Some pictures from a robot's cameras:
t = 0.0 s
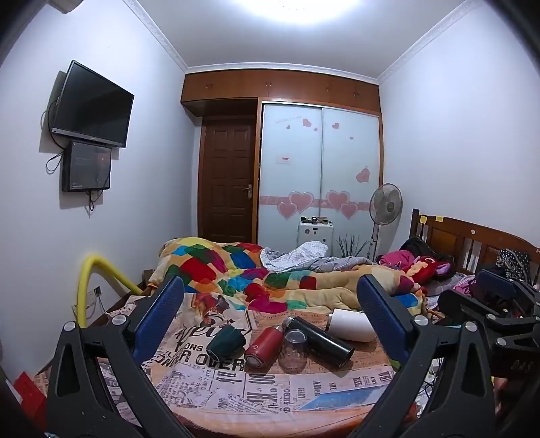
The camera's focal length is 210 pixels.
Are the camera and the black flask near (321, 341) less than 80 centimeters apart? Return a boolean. True
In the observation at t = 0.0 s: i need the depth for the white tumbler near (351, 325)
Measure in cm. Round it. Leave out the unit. 46
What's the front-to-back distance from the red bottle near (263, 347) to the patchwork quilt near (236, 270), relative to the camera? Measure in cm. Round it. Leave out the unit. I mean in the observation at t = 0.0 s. 73
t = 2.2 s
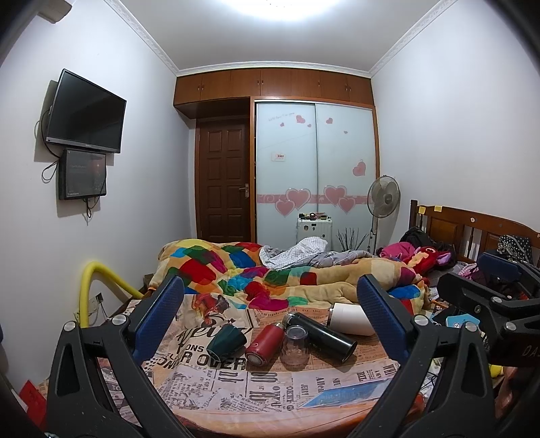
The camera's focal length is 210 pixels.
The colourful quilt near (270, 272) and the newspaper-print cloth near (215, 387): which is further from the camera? colourful quilt
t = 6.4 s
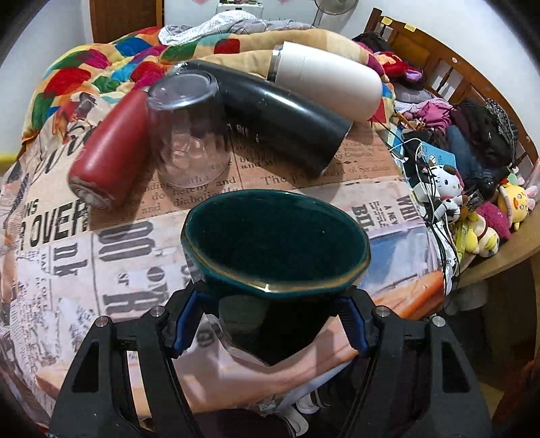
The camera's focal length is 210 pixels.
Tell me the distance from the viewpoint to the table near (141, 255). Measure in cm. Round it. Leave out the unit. 14
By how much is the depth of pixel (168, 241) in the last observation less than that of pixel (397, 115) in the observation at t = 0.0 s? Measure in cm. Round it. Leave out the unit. 163
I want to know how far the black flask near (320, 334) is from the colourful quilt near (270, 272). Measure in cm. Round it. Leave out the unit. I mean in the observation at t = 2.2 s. 64
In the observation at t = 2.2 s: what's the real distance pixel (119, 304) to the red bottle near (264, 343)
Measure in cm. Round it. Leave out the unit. 150
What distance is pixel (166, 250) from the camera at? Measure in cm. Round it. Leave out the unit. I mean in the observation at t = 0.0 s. 110
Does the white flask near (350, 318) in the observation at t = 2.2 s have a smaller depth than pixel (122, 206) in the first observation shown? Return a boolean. True
